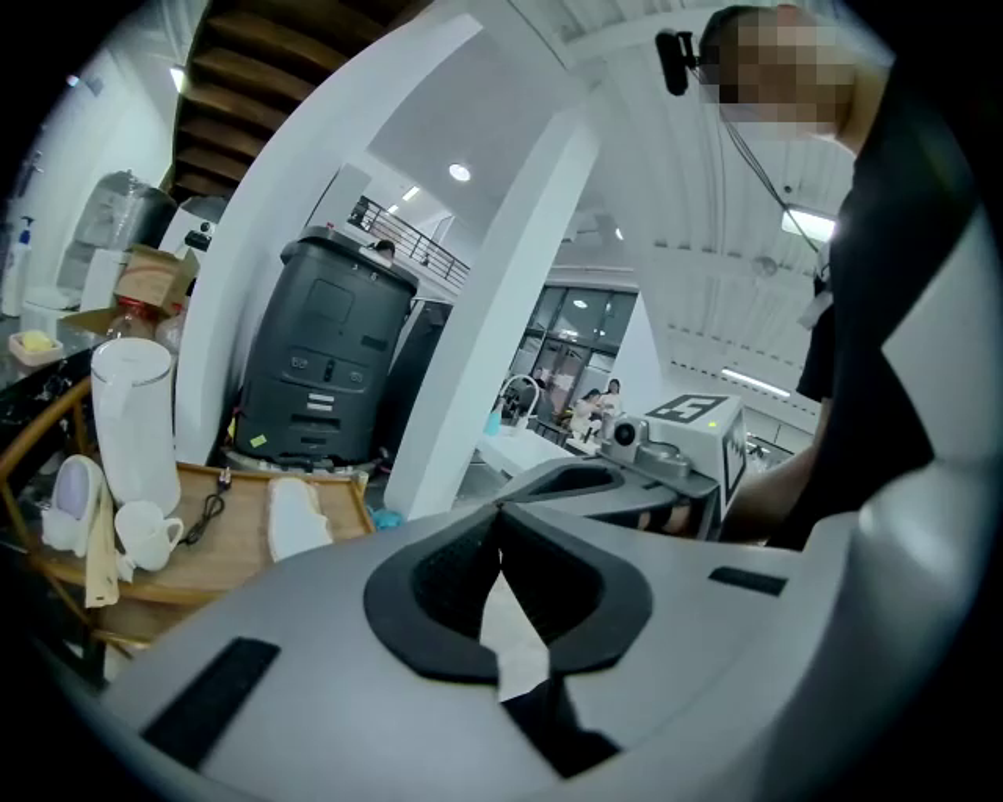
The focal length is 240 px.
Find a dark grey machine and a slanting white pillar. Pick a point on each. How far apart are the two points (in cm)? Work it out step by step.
Dark grey machine: at (333, 321), depth ≈ 74.9 cm
Slanting white pillar: at (478, 343), depth ≈ 81.5 cm
Gap across the image ≈ 54.8 cm
Depth gap = 81.5 - 74.9 = 6.6 cm
Straight-line distance = √(gap across the image² + depth gap²) = √(54.8² + 6.6²) = 55.2 cm
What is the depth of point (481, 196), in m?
4.640
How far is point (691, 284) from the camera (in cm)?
214.2
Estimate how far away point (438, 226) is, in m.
5.586
